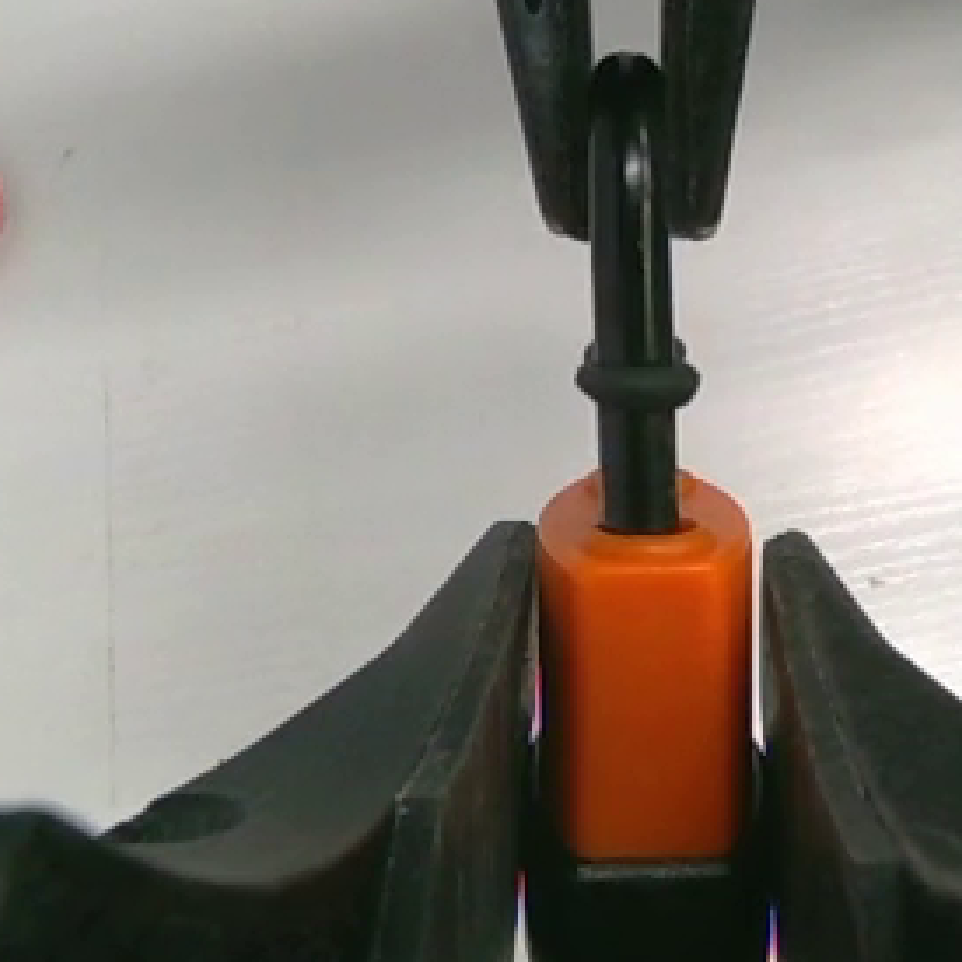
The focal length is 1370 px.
Operator: is the orange lock over 0.043 m wide
Reply YES or NO.
Robot: NO
Operator: Figure out the length of the orange lock.
Robot: approx. 0.027 m
